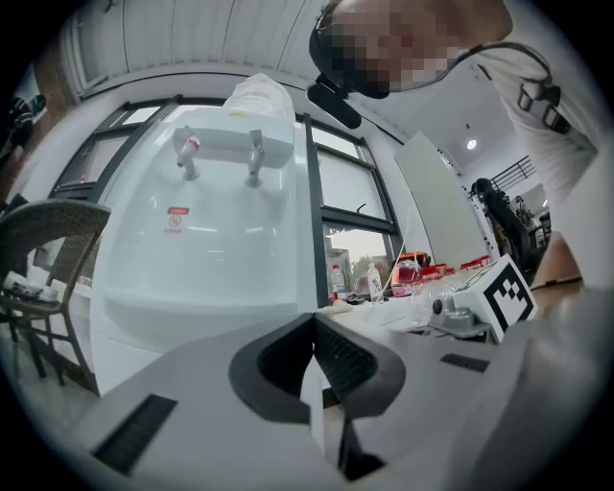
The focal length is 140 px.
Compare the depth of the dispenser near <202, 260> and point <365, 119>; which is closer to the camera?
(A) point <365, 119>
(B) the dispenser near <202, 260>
B
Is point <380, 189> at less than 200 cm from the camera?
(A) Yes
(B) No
A
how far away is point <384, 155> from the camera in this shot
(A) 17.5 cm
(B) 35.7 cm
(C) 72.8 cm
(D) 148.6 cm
D
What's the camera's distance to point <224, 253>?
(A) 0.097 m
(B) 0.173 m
B
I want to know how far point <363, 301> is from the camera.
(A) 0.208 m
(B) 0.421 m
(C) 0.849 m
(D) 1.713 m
C
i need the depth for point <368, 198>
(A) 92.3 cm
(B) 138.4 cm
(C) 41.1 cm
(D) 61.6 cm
B
